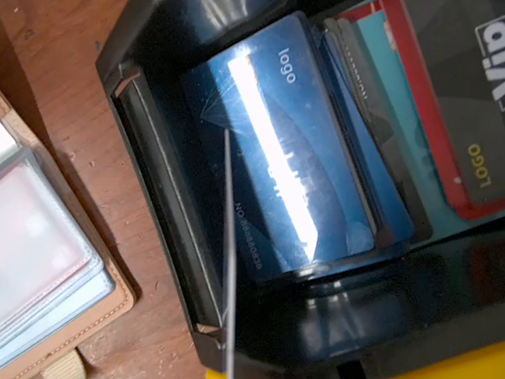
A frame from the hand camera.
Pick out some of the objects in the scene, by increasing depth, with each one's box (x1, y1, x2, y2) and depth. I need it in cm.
black card: [323, 18, 432, 242]; 17.2 cm
blue card: [322, 34, 415, 248]; 17.2 cm
blue card: [181, 13, 376, 282]; 17.7 cm

